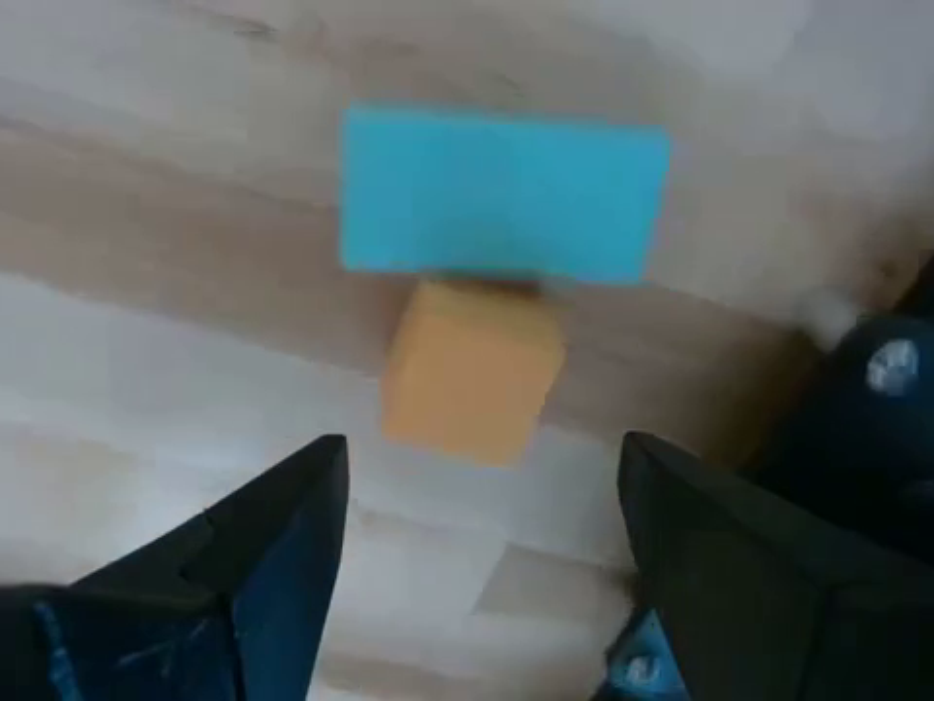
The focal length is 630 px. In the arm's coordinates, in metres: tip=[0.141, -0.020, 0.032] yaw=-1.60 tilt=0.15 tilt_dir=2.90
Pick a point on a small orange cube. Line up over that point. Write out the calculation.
Small orange cube: at (471, 367)
Going straight down, the gripper lands at: (482, 399)
Gap right in the picture: about -0.002 m
Gap up in the picture: about 0.007 m
Picture right, in the arm's axes = (cos(yaw), sin(yaw)) = (cos(-1.60), sin(-1.60)) = (-0.029, -1.000)
Picture up, in the arm's axes = (-sin(yaw), cos(yaw)) = (1.000, -0.029)
Move = gap right * picture right + gap up * picture up = -0.002 * (-0.029, -1.000) + 0.007 * (1.000, -0.029) = (0.007, 0.002) m
Goal = tip + move = (0.141, -0.020) + (0.007, 0.002) = (0.148, -0.018) m
Distance to move = sqrt(0.007^2 + 0.002^2) = 0.007 m
Lined up to begin with (within 0.02 m)? 0.007 < 0.02, so yes
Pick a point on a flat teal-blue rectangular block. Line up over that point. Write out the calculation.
Flat teal-blue rectangular block: at (501, 191)
Going straight down, the gripper lands at: (482, 399)
Gap right in the picture: about 0.003 m
Gap up in the picture: about 0.038 m
Picture right, in the arm's axes = (cos(yaw), sin(yaw)) = (cos(-1.60), sin(-1.60)) = (-0.029, -1.000)
Picture up, in the arm's axes = (-sin(yaw), cos(yaw)) = (1.000, -0.029)
Move = gap right * picture right + gap up * picture up = 0.003 * (-0.029, -1.000) + 0.038 * (1.000, -0.029) = (0.038, -0.004) m
Goal = tip + move = (0.141, -0.020) + (0.038, -0.004) = (0.179, -0.024) m
Distance to move = sqrt(0.038^2 + (-0.004)^2) = 0.038 m
Lined up to begin with (within 0.02 m)? 0.038 >= 0.02, so no
